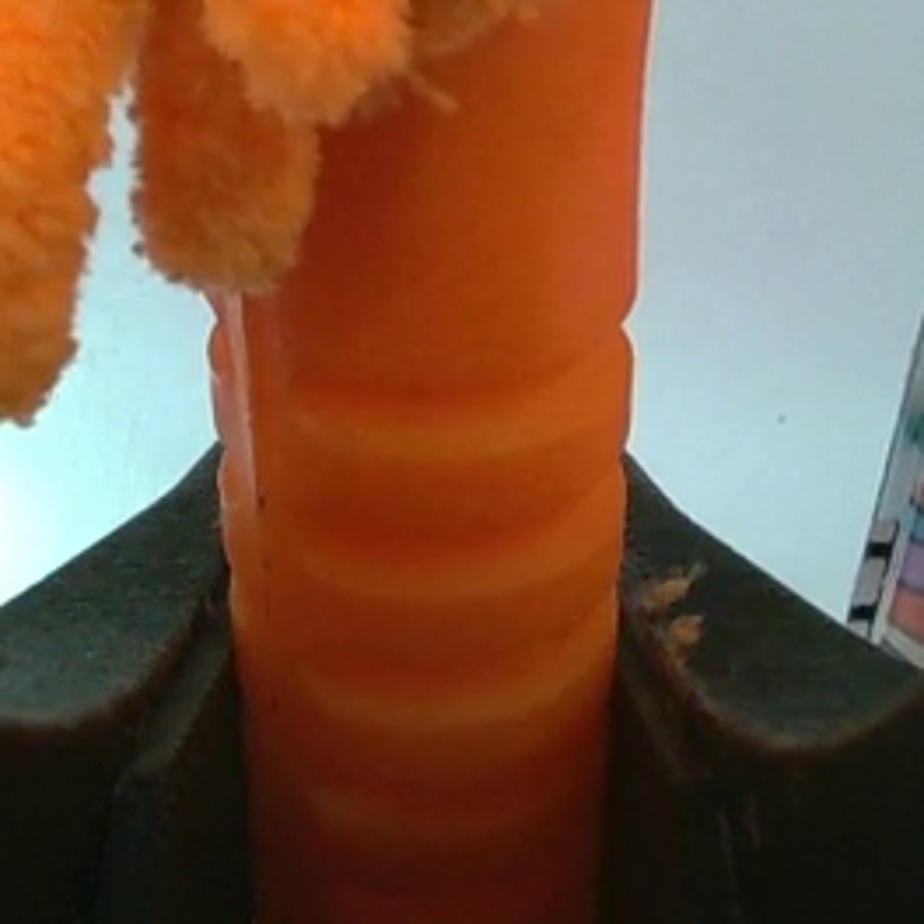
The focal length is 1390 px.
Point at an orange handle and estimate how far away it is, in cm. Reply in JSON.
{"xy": [425, 400], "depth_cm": 7.6}
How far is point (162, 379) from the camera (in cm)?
43.7
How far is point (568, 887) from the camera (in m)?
0.089
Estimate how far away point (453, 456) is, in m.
0.077
